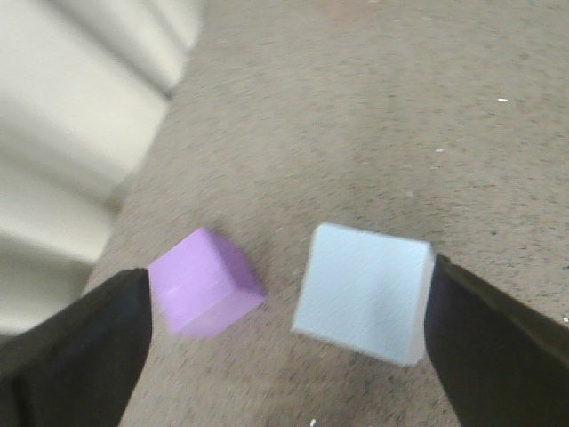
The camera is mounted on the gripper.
> Of pixel (428, 107) and pixel (105, 186), which sits deeper in the scene?
Farther: pixel (105, 186)
> Distance of pixel (314, 371) relative to pixel (495, 341), in inches?
10.6 inches
> how far apart pixel (390, 40) and pixel (105, 186)
Report lengths in inches.
Somewhere around 12.5 inches.
> From the camera's point of view, which is nearer: pixel (314, 371) or pixel (390, 40)?
The nearer one is pixel (314, 371).
> Is it pixel (300, 366) or pixel (68, 324) that's farther from the camera?
I'd go with pixel (300, 366).
> So how far is pixel (300, 366) from pixel (428, 107), in inches?
The distance is about 9.2 inches.
> How far away from the viewer does pixel (495, 341) sit, in inches?
It's about 3.2 inches away.
